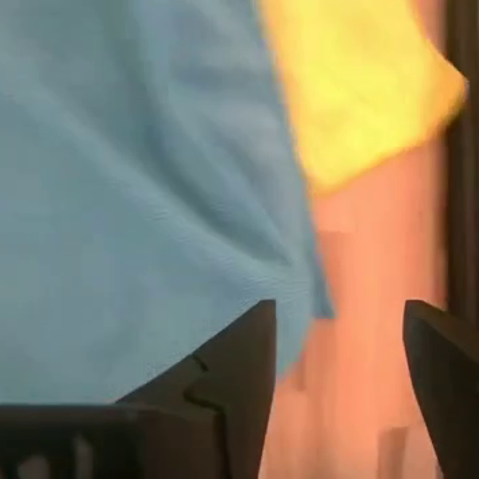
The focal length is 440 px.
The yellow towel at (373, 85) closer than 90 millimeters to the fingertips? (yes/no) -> No
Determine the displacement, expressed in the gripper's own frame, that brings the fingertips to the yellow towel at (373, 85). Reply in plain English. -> The fingertips will meet the yellow towel at (373, 85) after a gripper-frame move of 3.5 centimeters right, 5.1 centimeters up and 19.5 centimeters forward.
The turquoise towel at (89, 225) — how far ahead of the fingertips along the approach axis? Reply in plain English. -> Projected onto the approach axis, the distance from the fingertips to the turquoise towel at (89, 225) comes to 10.6 centimeters.
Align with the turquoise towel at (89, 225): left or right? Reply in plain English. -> To bring the tool in line with the turquoise towel at (89, 225), nudge it left.
